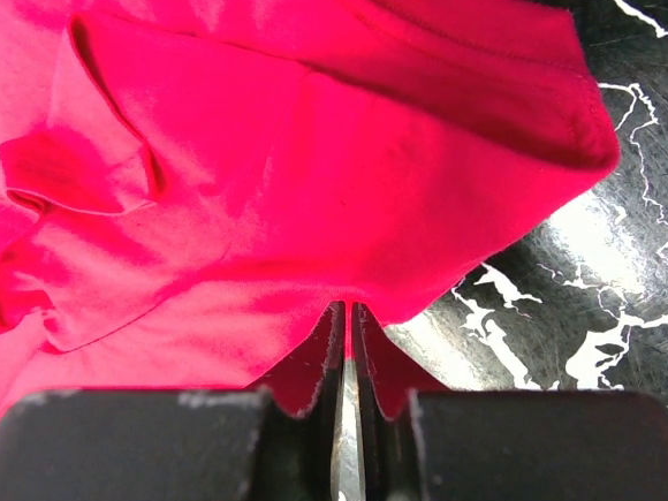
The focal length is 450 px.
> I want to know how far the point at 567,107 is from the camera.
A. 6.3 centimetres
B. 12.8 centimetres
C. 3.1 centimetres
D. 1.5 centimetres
B.
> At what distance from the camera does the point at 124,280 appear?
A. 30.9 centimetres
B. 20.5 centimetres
B.
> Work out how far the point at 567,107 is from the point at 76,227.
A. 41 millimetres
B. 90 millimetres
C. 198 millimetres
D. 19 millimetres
C.
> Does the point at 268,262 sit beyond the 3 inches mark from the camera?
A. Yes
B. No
A.
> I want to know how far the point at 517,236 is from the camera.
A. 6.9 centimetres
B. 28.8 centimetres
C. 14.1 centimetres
C.
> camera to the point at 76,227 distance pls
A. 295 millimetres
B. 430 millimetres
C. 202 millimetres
C.
